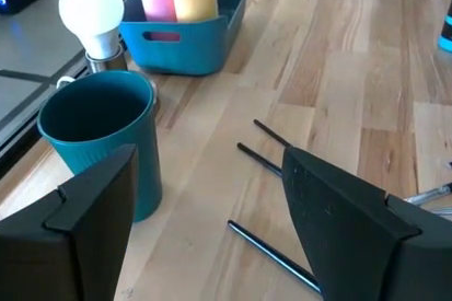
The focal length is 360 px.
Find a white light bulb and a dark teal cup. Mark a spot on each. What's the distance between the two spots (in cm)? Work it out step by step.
White light bulb: pixel (90, 3), depth ≈ 31.0 cm
Dark teal cup: pixel (95, 115), depth ≈ 28.8 cm
Offset in the image plane ≈ 9.8 cm
Depth offset = 31.0 - 28.8 = 2.2 cm
Distance = √(offset in the image plane² + depth offset²) = √(9.8² + 2.2²) = 10.0 cm
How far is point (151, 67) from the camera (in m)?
0.448
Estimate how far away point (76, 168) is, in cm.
24.0
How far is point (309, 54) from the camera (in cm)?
44.2
